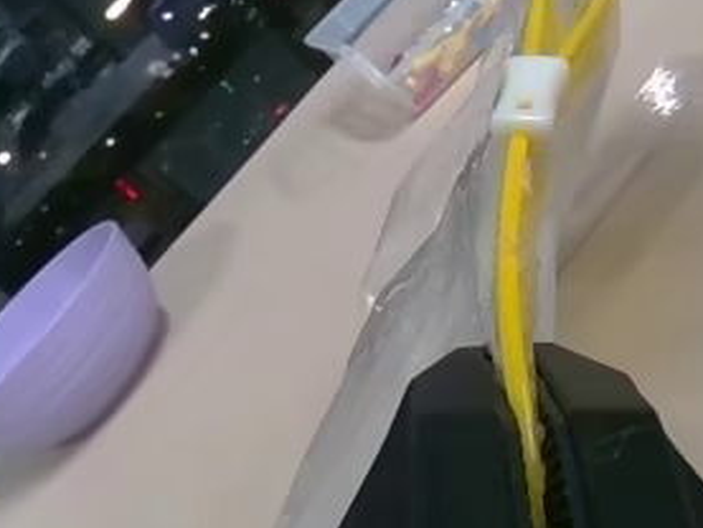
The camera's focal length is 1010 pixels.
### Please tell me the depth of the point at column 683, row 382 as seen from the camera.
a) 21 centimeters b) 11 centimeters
a

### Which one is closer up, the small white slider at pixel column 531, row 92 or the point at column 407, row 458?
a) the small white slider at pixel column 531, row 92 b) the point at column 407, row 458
b

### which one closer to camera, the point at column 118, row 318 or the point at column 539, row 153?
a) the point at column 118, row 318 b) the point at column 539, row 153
b

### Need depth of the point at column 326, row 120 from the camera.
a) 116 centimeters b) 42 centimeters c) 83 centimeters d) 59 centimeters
d

